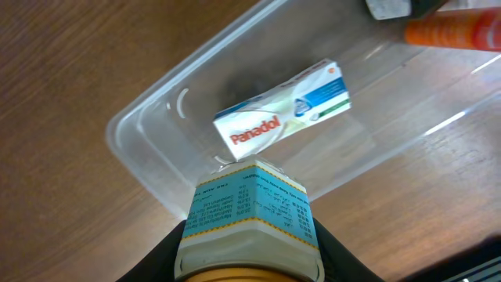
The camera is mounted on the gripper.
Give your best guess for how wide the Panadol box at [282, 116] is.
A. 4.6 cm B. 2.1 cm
A.
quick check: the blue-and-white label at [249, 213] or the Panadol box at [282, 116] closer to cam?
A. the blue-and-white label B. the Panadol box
A.
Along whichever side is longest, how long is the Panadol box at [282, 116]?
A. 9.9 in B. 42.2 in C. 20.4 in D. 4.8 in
D.
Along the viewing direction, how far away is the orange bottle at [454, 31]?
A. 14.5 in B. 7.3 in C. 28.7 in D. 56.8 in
B.
